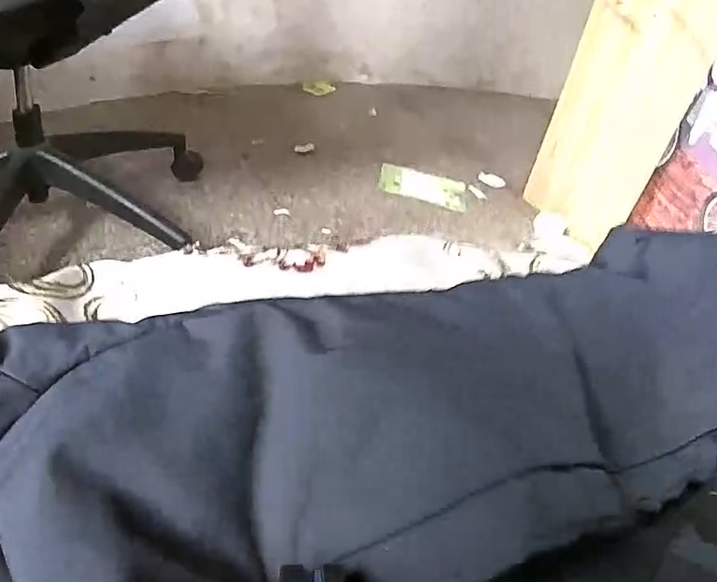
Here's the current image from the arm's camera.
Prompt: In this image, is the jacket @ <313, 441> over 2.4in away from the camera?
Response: yes

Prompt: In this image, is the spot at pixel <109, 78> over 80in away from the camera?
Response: no

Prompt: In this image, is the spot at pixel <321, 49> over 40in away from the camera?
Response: yes

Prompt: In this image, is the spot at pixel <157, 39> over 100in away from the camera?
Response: no

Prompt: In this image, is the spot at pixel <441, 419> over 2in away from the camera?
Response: yes

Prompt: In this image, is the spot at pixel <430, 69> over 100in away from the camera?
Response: no

